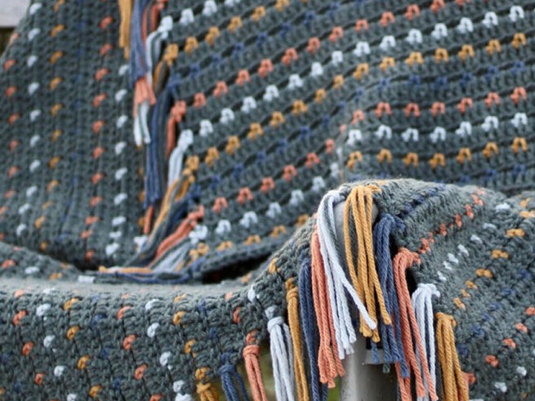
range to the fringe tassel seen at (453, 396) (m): 1.2
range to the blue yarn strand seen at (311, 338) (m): 1.2
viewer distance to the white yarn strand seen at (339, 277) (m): 1.2
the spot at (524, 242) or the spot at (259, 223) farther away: spot at (259, 223)
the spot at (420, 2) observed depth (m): 1.6
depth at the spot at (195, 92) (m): 1.7
